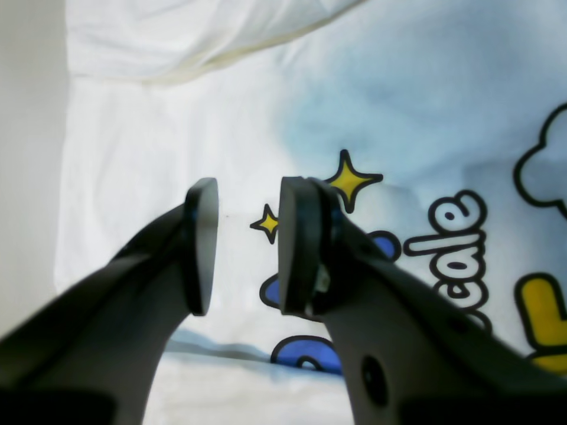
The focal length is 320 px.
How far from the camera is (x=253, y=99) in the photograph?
16.8cm

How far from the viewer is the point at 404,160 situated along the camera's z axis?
160 millimetres

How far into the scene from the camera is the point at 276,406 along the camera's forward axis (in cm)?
18.6

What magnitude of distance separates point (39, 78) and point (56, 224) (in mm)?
94

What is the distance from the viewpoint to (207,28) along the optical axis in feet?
0.510

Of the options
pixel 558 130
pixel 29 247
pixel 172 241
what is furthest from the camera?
pixel 29 247

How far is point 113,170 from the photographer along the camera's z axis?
0.610 feet

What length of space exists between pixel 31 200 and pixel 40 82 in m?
0.078

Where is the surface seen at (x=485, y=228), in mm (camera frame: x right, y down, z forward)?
(94, 7, 157)

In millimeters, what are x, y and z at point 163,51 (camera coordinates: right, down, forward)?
(-61, -83, 161)

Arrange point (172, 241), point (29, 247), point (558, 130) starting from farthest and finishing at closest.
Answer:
1. point (29, 247)
2. point (558, 130)
3. point (172, 241)

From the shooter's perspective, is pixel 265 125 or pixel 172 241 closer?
pixel 172 241

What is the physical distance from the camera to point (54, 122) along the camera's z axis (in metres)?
0.195

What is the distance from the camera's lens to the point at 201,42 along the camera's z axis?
0.518 ft

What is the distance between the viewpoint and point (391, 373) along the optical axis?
0.069m

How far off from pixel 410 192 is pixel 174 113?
0.131 metres

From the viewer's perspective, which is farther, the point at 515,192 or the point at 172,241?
the point at 515,192

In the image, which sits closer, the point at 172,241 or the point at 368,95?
the point at 172,241

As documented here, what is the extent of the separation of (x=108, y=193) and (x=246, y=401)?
0.150 m

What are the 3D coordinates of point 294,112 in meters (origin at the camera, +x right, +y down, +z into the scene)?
(0.005, -0.051, 0.167)

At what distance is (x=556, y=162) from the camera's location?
0.147 meters

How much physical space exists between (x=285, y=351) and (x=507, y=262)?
0.122 meters
